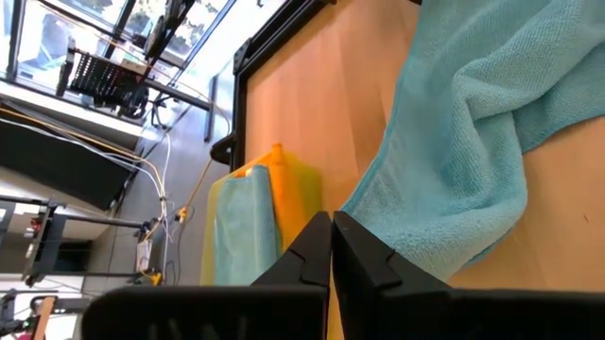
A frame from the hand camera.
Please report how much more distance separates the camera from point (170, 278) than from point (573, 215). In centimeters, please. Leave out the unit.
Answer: 265
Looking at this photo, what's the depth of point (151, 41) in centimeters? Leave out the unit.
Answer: 200
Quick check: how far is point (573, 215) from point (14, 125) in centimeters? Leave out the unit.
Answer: 546
